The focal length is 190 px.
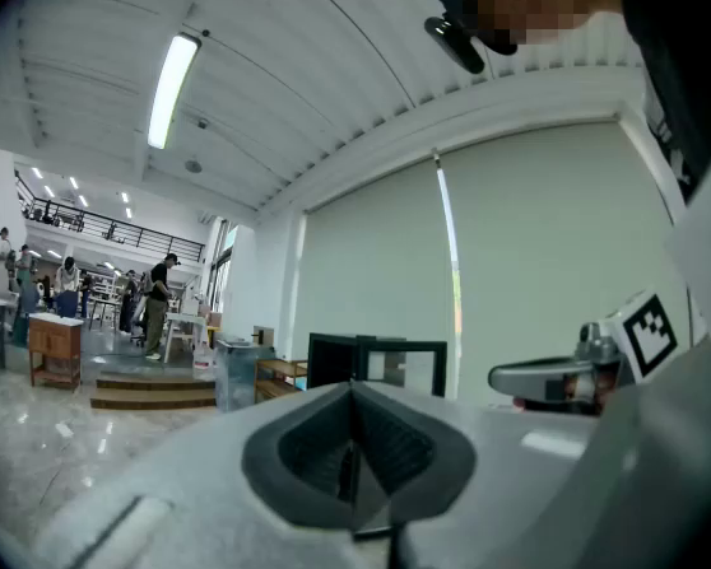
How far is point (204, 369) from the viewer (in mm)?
1927

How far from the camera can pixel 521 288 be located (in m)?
0.968

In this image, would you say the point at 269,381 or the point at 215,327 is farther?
the point at 215,327

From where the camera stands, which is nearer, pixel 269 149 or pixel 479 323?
pixel 479 323

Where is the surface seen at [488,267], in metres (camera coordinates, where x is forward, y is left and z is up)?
(1.109, -0.854, 0.109)

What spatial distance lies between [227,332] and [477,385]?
362.3 cm

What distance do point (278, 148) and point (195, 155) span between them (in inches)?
40.40

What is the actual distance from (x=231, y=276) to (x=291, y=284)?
6.549ft

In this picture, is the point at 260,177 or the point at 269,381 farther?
the point at 260,177

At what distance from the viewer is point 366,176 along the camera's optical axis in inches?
70.75

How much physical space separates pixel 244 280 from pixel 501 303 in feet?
10.760

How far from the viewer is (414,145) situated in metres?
1.429

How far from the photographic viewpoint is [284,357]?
78.56 inches

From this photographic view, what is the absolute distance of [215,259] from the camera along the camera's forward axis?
4.694 metres

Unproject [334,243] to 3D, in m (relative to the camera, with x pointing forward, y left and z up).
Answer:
(1.996, 0.219, 0.433)

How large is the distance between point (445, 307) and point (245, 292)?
109.23 inches

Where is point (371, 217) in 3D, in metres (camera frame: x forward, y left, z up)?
(1.762, -0.154, 0.638)

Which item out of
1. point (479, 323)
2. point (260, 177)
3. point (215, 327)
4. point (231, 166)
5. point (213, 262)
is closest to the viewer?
point (479, 323)

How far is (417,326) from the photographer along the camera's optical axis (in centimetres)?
132.7

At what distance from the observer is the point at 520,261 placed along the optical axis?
0.991 metres

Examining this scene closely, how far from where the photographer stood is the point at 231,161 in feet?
5.798

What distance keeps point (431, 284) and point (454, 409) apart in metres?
1.346

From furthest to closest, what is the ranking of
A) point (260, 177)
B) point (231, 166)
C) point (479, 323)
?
point (260, 177) > point (231, 166) > point (479, 323)
